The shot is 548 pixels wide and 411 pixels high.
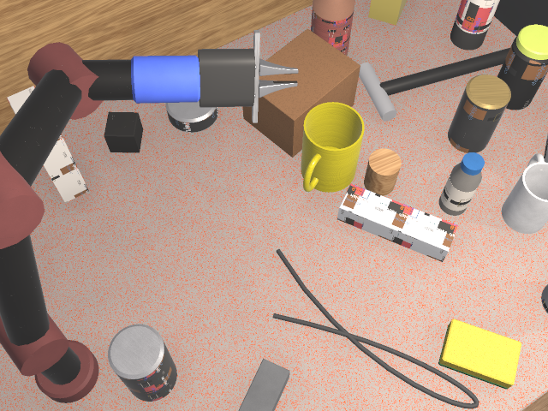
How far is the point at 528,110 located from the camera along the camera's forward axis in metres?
1.067

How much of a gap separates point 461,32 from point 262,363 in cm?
68.0

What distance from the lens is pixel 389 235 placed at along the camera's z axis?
93.0 centimetres

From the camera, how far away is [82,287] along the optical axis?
908 mm

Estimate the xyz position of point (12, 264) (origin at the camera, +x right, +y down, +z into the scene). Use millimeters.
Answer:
(-230, 52, 555)

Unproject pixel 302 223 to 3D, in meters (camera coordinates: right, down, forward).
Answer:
(0.044, 0.027, 0.959)

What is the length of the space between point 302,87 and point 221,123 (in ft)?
0.541

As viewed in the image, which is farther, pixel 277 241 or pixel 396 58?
pixel 396 58

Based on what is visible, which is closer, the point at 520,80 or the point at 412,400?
the point at 412,400

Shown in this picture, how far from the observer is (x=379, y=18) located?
1.166 meters

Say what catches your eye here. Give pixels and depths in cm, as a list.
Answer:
- cylinder (382, 171): 93.4 cm

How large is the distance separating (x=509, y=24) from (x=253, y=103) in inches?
31.27

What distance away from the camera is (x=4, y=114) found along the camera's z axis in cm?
117.6

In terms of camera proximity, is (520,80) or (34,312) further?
(520,80)

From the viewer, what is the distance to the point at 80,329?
87.7 centimetres

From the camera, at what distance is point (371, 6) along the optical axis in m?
1.151

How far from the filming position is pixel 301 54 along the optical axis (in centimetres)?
99.7

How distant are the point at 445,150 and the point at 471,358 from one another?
1.152 ft
